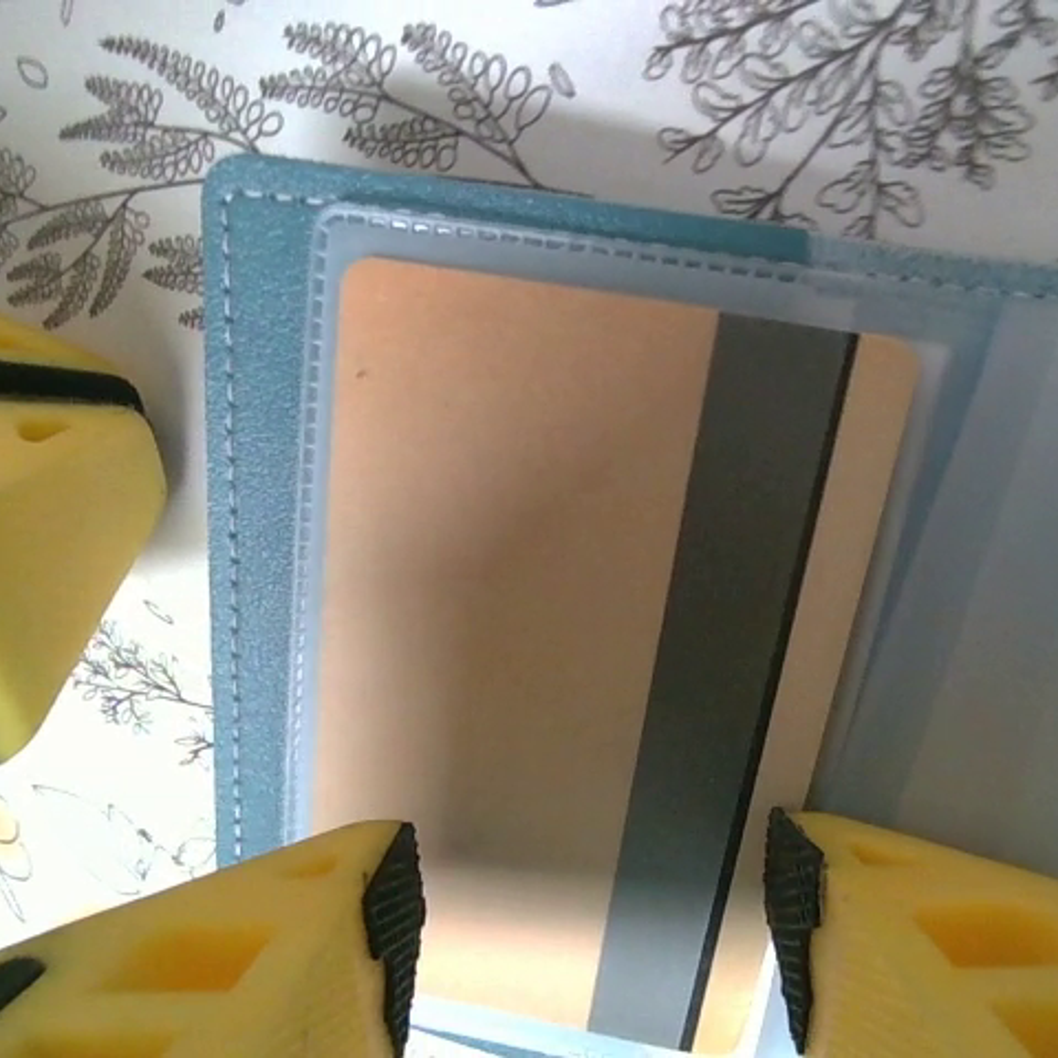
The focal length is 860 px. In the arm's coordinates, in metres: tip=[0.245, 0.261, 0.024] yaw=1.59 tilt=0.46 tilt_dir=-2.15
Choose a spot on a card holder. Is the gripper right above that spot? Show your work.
Card holder: pixel (1021, 605)
Going straight down, the gripper lands at: (597, 853)
Gap right in the image: about 0.040 m
Gap up in the image: about 0.030 m
Image right, in the arm's axes = (cos(yaw), sin(yaw)) = (cos(1.59), sin(1.59)) = (-0.019, 1.000)
Image up, in the arm's axes = (-sin(yaw), cos(yaw)) = (-1.000, -0.019)
Move = gap right * image right + gap up * image up = 0.040 * (-0.019, 1.000) + 0.030 * (-1.000, -0.019) = (-0.031, 0.039) m
Target = tip + move = (0.245, 0.261) + (-0.031, 0.039) = (0.214, 0.300) m
Length of the move = sqrt((-0.031)^2 + 0.039^2) = 0.050 m
Lined up (within 0.02 m)? 0.050 >= 0.02, so no
